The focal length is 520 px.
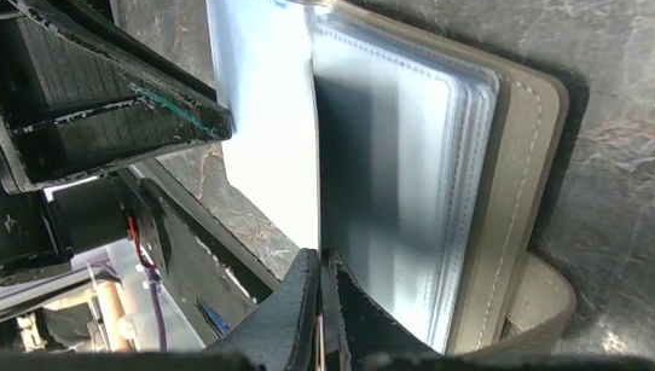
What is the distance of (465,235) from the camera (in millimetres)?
129

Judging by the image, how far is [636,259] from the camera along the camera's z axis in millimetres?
100

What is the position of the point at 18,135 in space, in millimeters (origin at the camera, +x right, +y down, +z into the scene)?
(-113, -18, 190)

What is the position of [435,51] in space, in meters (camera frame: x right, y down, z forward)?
(0.026, -0.032, 0.125)

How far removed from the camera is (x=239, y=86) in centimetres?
20.5

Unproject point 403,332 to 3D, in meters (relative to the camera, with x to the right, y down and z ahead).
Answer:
(0.013, 0.024, 0.086)

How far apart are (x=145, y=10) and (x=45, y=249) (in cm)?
23.5

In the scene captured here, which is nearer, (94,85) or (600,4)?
(600,4)

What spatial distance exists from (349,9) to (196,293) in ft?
1.00

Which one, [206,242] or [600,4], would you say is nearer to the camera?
[600,4]

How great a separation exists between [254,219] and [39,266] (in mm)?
268

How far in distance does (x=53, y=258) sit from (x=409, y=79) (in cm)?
41.1

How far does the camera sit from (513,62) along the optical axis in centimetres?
11.0

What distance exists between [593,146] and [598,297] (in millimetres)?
33

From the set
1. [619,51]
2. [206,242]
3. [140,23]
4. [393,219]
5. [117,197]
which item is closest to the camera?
[619,51]

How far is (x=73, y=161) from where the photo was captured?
205 mm

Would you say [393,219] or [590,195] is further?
[393,219]

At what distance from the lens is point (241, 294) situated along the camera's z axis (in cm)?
31.3

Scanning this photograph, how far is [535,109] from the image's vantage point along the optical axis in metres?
0.10

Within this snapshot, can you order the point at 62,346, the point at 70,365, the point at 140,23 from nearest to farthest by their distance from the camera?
the point at 70,365 < the point at 140,23 < the point at 62,346

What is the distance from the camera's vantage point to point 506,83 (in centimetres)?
11.0

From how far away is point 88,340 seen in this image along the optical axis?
1.35 m

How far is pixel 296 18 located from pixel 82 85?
91 millimetres
